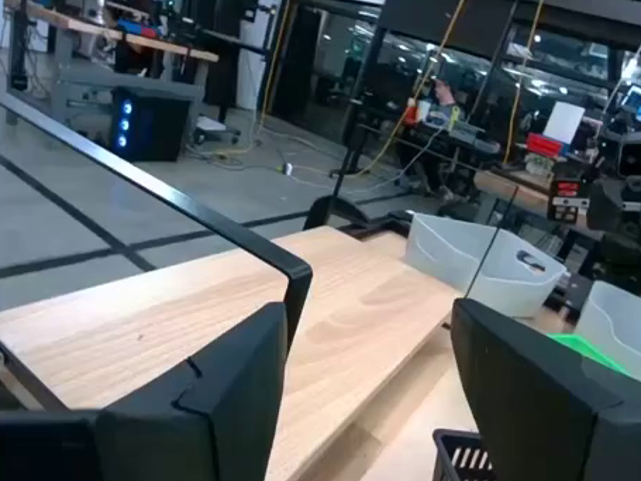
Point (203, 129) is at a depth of 3.8 m.
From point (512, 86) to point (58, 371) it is 3.6 m.
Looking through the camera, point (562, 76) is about 3.3 m away.
